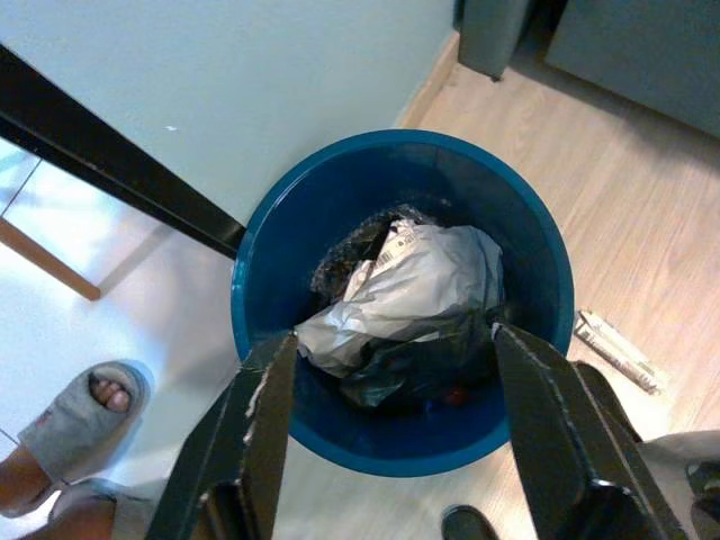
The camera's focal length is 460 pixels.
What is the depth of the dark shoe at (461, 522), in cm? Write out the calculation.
Real size ~ 5.9 cm
Edge pixels: (442, 522), (488, 522)
Size in pixels = 488 - 442 = 46 px
Distance from the camera = focal length * real size / size in pixels = 460 * 5.9 / 46 = 59.0 cm
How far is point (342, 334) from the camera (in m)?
0.50
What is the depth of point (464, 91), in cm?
72.9
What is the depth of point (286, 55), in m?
0.37
